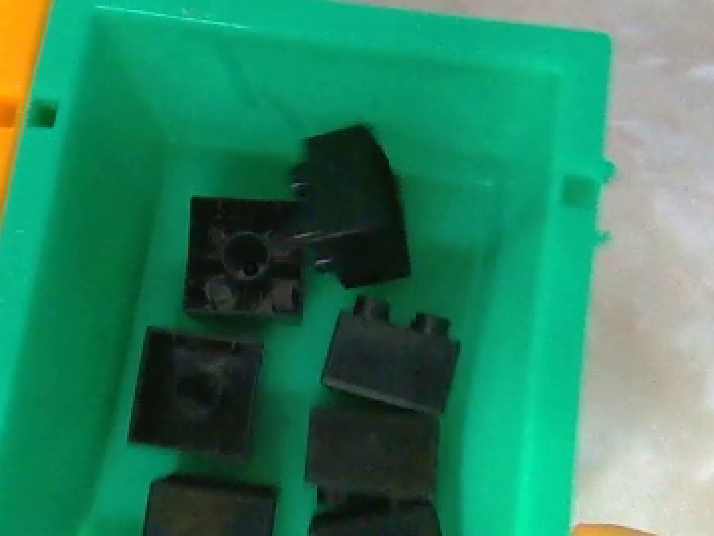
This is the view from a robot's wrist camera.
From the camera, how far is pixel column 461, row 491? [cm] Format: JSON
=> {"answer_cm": 19.4}
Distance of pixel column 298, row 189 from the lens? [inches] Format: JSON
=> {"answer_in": 8.2}
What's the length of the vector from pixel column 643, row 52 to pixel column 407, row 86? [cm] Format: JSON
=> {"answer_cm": 10.7}
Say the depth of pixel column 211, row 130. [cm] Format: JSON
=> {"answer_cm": 22.3}
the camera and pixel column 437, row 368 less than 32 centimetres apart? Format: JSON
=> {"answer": true}
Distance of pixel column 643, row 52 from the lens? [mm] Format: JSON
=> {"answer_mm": 250}
